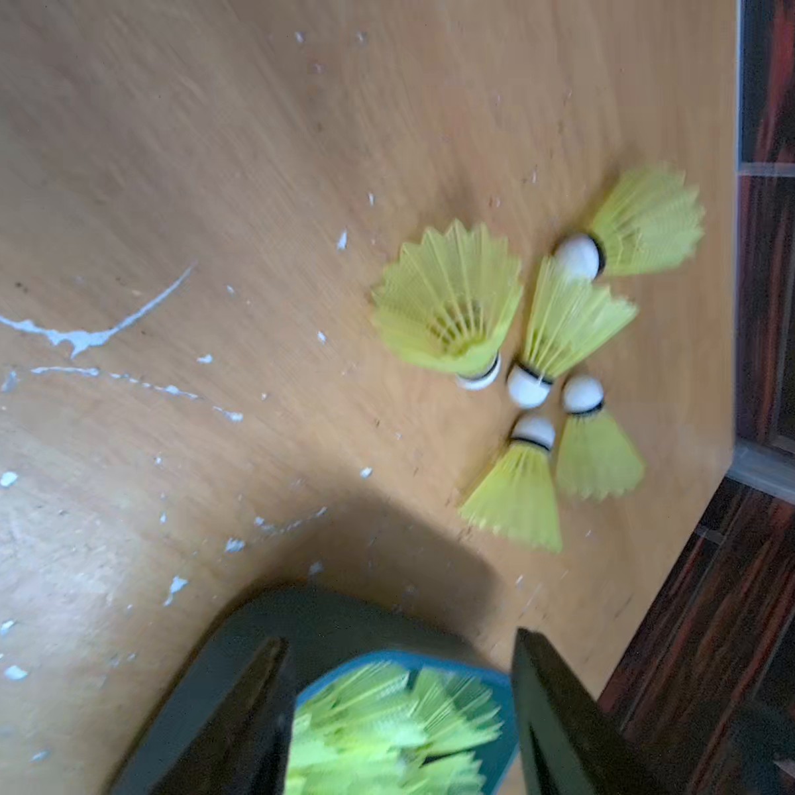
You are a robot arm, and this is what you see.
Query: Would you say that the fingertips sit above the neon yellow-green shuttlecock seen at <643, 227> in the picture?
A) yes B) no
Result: B)
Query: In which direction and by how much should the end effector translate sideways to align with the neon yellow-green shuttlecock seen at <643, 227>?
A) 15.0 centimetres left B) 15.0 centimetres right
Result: B)
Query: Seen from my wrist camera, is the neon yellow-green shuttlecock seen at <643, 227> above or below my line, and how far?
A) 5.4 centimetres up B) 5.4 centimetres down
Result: A)
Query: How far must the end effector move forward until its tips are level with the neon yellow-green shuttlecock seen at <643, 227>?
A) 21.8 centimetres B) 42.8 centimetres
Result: A)
